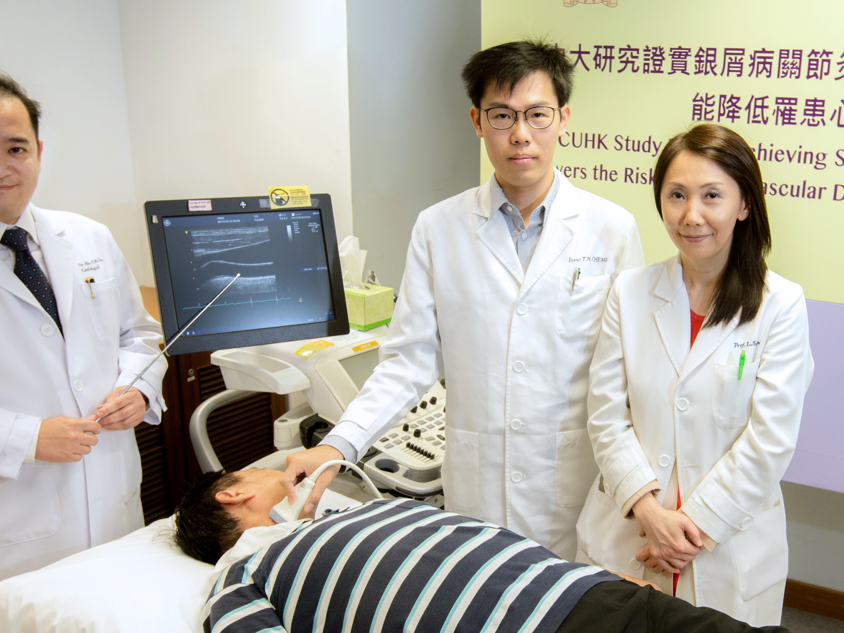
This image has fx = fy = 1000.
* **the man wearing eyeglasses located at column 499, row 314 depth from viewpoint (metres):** 1.84
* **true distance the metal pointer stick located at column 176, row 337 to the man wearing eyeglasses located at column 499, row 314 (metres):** 0.64
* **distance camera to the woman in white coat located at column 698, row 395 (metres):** 1.74
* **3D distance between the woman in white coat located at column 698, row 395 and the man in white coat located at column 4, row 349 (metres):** 1.23
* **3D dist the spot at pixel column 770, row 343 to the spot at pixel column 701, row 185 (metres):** 0.30
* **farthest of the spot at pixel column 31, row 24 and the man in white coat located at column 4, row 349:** spot at pixel column 31, row 24
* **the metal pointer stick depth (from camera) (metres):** 1.93
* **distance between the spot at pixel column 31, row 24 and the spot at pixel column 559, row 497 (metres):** 1.84
